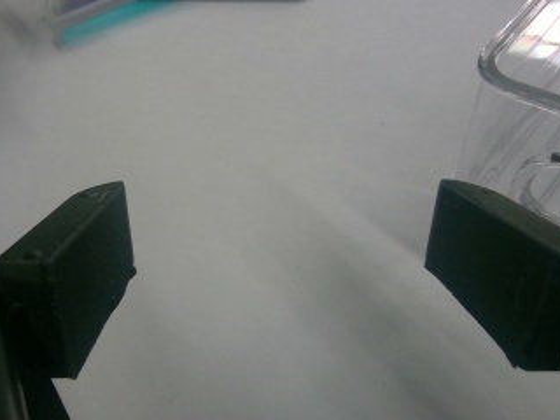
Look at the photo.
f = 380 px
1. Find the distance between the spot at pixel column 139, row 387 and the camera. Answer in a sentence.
From where the picture was taken, the spot at pixel column 139, row 387 is about 14.8 centimeters away.
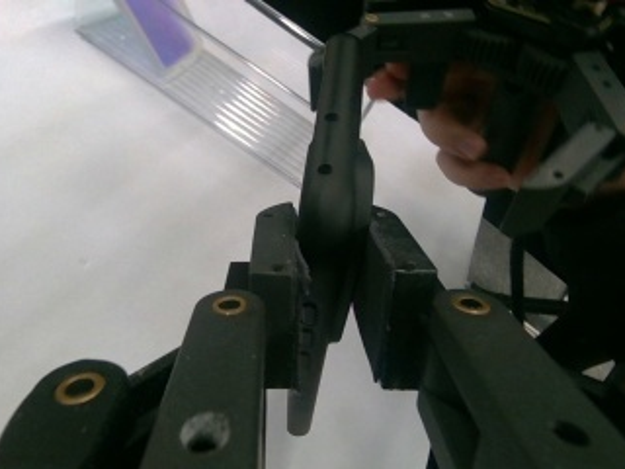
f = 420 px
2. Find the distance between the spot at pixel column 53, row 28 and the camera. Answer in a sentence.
From where the picture was taken, the spot at pixel column 53, row 28 is about 33.9 centimeters away.
